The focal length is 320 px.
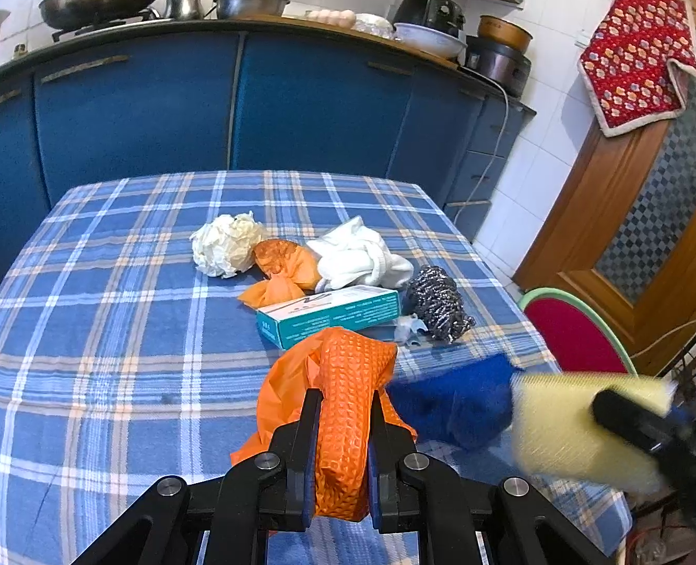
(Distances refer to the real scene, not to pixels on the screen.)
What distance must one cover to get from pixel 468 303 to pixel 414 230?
0.409ft

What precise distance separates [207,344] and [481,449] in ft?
0.665

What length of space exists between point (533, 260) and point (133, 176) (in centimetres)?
146.7

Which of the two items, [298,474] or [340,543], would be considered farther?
[340,543]

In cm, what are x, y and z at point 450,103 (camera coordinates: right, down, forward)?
(31.0, -55.7, 84.4)

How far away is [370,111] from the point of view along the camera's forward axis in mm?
717

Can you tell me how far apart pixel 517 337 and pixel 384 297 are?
0.509 feet

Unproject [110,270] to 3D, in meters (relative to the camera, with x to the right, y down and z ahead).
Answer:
(-0.216, -0.017, 0.237)

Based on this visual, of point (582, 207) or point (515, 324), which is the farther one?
point (582, 207)

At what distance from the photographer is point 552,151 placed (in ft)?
3.635

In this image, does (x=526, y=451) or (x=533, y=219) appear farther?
(x=533, y=219)

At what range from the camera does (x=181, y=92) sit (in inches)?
17.23

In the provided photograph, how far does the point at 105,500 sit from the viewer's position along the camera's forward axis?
0.107 meters

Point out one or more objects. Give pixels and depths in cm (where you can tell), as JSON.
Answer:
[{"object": "knotted white rag", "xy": [361, 258], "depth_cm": 24.9}, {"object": "crumpled white paper ball", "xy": [225, 245], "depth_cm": 23.2}, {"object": "teal carton", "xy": [331, 316], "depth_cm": 19.7}, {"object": "orange plastic bag", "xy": [346, 391], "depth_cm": 10.0}, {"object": "blue cloth", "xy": [457, 402]}, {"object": "small pale blue scrap", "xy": [410, 328], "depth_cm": 23.2}]

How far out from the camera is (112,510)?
105 mm

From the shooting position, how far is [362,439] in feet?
0.285

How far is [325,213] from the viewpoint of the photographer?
37.4 centimetres

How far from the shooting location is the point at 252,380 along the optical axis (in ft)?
0.632
